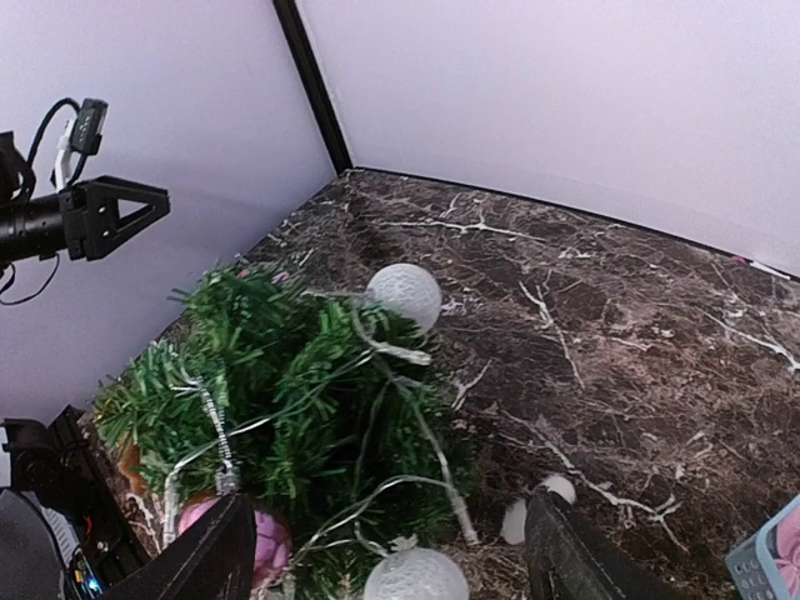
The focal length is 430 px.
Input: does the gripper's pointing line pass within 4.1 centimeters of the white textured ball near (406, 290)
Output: yes
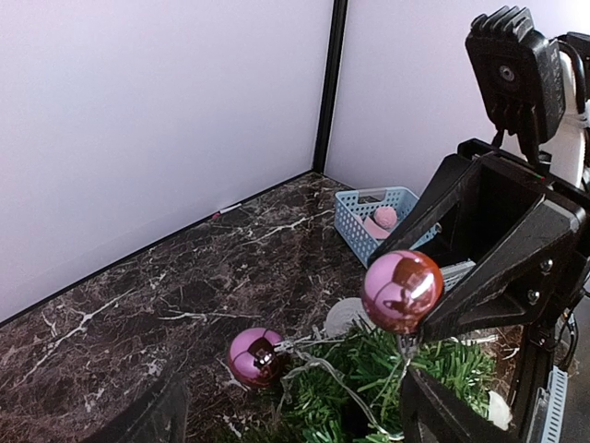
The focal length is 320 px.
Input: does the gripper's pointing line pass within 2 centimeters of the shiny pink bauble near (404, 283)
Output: no
